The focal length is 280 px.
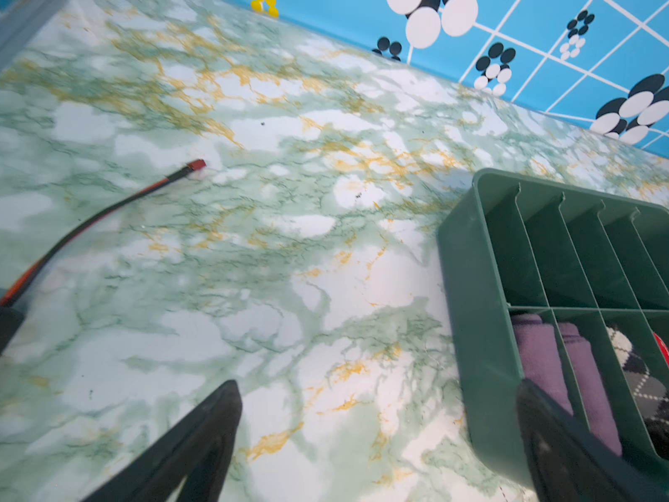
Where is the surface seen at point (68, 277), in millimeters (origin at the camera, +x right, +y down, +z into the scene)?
(-182, 16, 228)

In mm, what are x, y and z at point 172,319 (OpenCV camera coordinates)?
(-115, 45, 229)

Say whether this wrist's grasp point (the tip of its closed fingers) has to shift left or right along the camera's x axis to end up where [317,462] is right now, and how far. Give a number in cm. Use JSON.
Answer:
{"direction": "left", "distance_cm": 2.3}

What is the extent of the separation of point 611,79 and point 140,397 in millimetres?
777

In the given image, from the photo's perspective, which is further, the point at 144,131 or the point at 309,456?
the point at 144,131

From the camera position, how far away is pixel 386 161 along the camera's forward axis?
33.2 centimetres

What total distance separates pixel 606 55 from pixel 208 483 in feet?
2.316

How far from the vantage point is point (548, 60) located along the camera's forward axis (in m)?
0.423

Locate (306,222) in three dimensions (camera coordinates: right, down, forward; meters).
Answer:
(-0.024, -0.028, 0.280)

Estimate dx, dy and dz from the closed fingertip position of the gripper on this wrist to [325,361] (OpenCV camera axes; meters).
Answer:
(-0.018, 0.037, 0.139)

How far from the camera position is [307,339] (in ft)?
0.784

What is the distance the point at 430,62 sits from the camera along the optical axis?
0.451 m

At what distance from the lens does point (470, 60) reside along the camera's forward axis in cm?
44.1

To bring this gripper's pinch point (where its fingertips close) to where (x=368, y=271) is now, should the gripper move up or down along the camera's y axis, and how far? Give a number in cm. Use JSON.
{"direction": "up", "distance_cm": 2.7}

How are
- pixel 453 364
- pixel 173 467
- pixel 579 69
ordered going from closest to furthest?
pixel 173 467 < pixel 453 364 < pixel 579 69

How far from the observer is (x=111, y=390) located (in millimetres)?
208

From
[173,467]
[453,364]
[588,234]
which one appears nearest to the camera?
[173,467]

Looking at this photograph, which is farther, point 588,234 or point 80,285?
point 588,234

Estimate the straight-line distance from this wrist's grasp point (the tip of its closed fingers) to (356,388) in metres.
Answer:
0.147

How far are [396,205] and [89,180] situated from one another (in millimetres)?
272

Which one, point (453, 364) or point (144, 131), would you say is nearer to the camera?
point (453, 364)

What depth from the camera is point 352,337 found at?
24.6 cm

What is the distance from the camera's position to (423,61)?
1.483 ft

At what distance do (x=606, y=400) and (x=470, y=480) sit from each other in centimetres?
12.1

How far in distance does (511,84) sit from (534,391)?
575 millimetres

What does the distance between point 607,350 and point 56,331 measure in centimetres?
41.3

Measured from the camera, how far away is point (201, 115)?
11.95 inches
